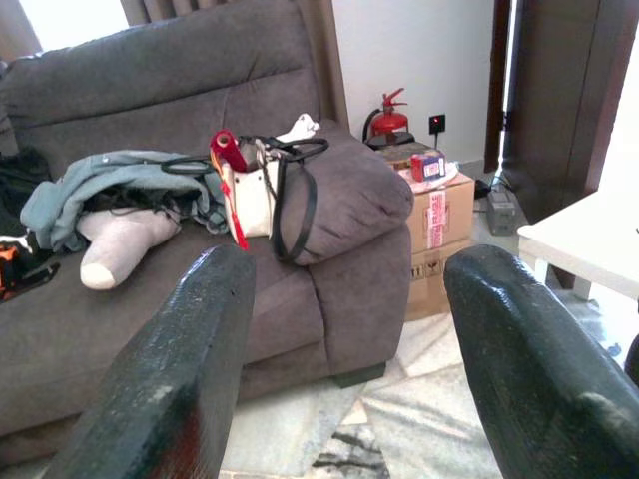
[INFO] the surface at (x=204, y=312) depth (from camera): 6.9 centimetres.
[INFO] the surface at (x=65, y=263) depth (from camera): 90.5 centimetres.
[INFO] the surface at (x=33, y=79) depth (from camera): 104.6 centimetres.
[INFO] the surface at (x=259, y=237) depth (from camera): 90.1 centimetres.
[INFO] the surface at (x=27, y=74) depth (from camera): 105.0 centimetres.
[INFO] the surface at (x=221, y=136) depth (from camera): 64.0 centimetres.
